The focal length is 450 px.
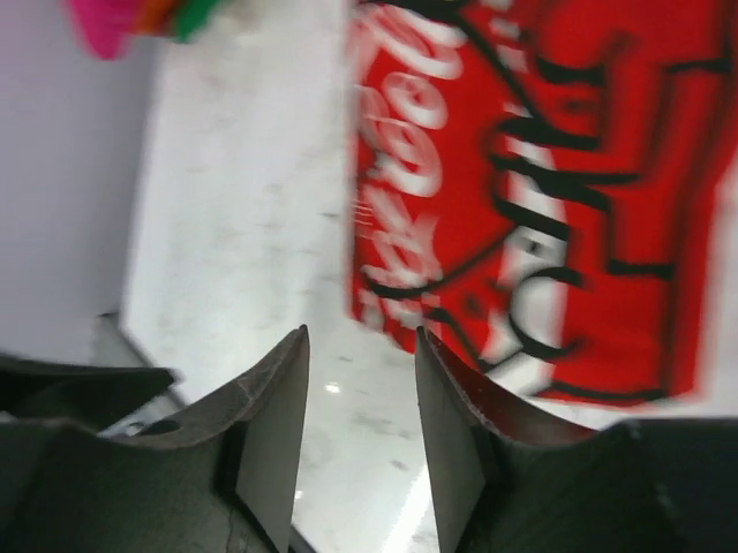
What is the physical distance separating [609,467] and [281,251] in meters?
0.380

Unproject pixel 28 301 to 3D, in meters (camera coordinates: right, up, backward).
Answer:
(-0.415, -0.029, -0.547)

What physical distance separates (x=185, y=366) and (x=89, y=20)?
0.358 metres

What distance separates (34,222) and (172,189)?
16.0 cm

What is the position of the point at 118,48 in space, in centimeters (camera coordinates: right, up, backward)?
(-22.8, 20.9, -40.8)

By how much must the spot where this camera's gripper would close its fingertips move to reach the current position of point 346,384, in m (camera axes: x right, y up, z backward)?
(-0.015, -0.065, -0.216)

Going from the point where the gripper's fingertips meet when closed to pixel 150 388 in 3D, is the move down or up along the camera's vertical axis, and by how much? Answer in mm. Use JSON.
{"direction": "down", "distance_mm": 49}

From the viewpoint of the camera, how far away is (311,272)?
37.9cm

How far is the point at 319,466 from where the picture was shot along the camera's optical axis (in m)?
0.394

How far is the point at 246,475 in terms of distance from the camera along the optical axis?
0.227 feet

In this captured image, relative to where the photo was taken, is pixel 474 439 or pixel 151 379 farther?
pixel 151 379

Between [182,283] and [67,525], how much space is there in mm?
515

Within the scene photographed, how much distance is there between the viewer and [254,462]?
7.4 centimetres

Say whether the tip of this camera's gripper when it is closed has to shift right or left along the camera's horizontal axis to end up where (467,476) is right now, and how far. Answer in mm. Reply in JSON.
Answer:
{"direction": "right", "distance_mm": 18}

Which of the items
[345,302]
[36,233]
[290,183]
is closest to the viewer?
[345,302]

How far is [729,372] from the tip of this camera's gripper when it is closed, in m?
0.183

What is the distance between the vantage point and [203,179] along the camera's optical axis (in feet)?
1.547

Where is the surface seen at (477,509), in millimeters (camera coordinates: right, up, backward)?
(16, -33, -64)

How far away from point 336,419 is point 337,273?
123 millimetres

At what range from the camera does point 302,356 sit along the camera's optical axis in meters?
0.131

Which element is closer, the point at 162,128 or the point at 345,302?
the point at 345,302

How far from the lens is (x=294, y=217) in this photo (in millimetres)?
387

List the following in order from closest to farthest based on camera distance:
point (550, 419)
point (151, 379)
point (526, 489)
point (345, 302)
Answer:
1. point (526, 489)
2. point (550, 419)
3. point (151, 379)
4. point (345, 302)

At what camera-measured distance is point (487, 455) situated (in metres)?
0.060

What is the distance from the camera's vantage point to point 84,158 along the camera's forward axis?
0.510 meters

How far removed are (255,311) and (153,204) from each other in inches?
8.78

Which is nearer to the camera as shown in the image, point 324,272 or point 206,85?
point 324,272
